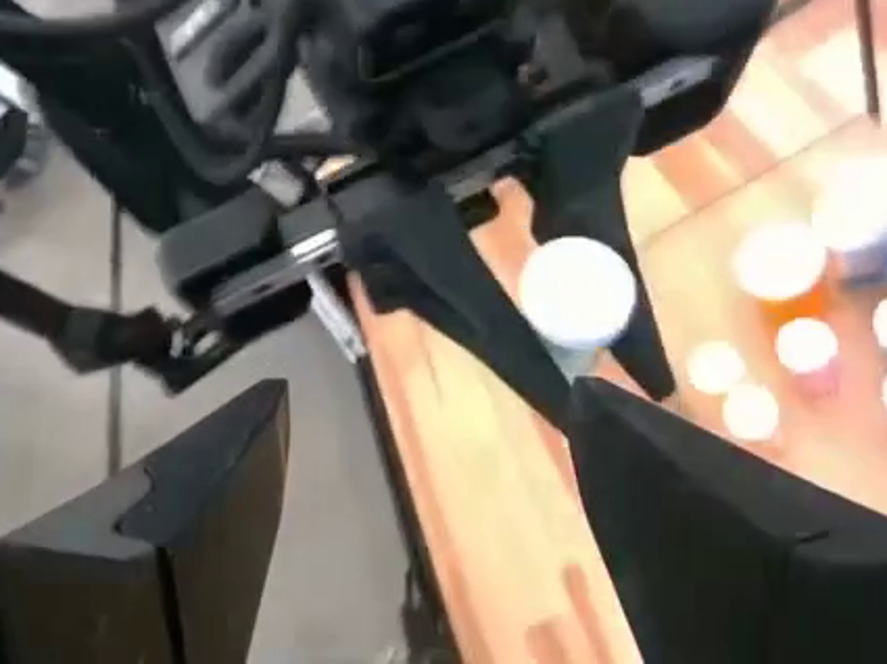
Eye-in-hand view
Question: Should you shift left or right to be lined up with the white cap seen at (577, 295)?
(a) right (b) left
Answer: a

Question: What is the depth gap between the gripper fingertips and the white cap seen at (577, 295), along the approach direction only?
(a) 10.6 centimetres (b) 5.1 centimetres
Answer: b

